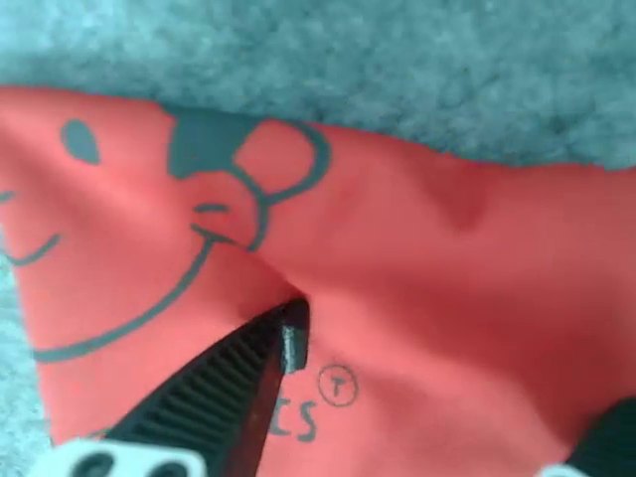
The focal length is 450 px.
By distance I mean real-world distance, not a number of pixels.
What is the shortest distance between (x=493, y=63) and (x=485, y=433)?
0.342 ft

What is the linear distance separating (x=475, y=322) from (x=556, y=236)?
3.2cm

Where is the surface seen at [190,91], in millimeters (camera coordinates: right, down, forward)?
(-34, -36, 111)

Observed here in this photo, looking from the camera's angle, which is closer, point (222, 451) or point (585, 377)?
point (222, 451)

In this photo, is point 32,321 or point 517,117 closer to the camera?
point 517,117

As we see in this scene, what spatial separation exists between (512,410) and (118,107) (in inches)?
5.36

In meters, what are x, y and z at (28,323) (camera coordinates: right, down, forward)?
(-0.092, 0.026, 0.138)

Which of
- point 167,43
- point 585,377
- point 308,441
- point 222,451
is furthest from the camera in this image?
point 308,441

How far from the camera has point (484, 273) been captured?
124 mm

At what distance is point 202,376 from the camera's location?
0.314ft

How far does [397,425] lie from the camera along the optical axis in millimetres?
141

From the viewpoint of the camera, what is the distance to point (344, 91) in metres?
0.109

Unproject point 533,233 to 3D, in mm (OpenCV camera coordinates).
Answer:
(54, -2, 118)

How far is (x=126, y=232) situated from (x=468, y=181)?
0.091 metres

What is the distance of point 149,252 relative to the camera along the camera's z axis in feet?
0.403

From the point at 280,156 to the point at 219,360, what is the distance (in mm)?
52

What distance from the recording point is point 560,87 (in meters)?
0.105

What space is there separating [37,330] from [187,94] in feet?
0.290

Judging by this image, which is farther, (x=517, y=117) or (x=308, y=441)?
(x=308, y=441)

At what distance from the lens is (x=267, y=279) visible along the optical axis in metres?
0.131

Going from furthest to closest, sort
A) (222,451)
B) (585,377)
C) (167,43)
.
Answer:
1. (585,377)
2. (167,43)
3. (222,451)

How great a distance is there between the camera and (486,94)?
10.7 centimetres

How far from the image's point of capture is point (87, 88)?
0.113 metres
